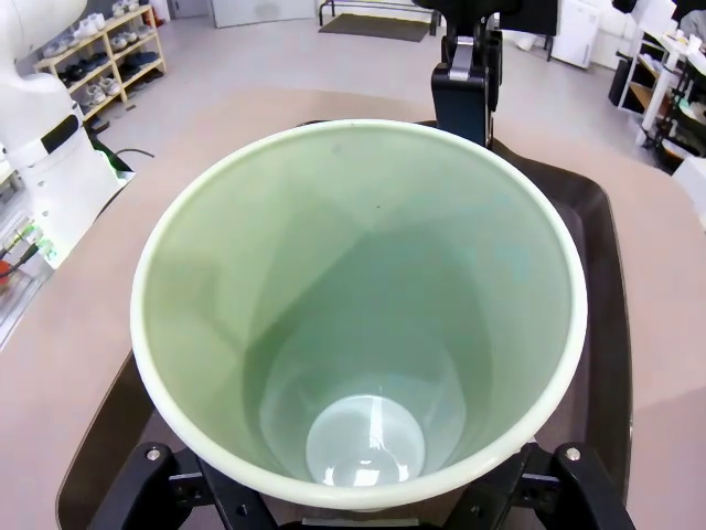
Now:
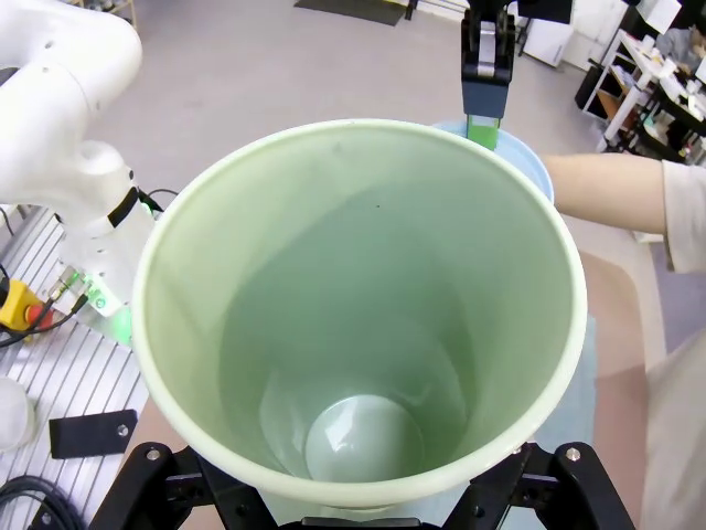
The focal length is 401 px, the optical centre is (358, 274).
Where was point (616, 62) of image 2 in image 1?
[643, 50]
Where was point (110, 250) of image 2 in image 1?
[51, 182]
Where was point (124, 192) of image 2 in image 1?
[61, 117]
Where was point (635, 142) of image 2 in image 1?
[675, 130]
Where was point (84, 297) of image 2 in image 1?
[34, 247]
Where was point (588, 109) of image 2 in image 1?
[623, 105]
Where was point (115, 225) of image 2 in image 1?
[50, 151]
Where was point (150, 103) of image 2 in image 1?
[175, 127]
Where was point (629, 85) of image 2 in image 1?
[659, 70]
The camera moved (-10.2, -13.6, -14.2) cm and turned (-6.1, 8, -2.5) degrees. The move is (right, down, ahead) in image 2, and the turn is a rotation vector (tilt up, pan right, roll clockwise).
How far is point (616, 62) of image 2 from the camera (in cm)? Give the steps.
In image 1: (643, 50)
Lens distortion: too large to triangulate
Estimated depth ≈ 216.3 cm
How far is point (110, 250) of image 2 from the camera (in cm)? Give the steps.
In image 1: (51, 182)
Lens distortion: too large to triangulate
Estimated depth ≈ 45.1 cm
